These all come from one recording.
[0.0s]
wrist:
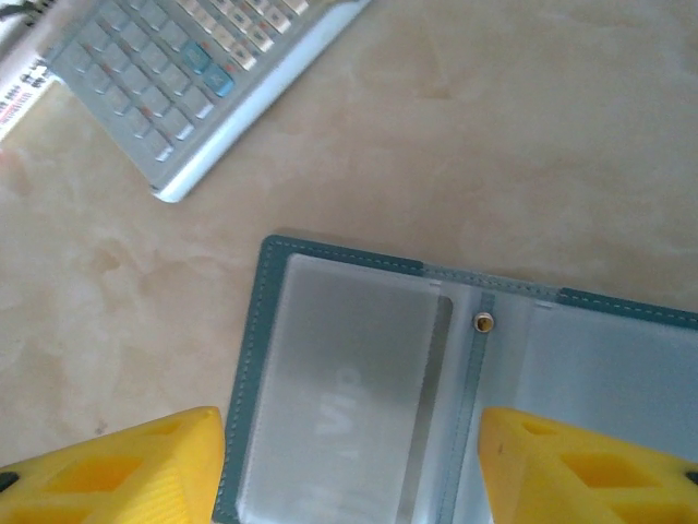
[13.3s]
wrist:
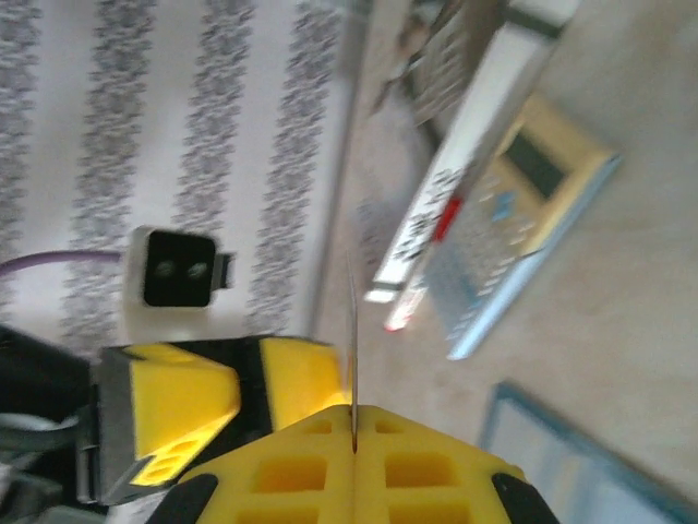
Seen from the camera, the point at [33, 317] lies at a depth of 0.619 m.
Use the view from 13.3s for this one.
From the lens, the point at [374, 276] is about 0.386 m away.
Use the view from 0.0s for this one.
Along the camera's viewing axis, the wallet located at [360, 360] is 0.144 m out.
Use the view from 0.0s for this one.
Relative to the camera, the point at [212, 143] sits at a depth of 0.153 m.
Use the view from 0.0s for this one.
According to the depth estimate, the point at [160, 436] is 0.076 m from the camera.
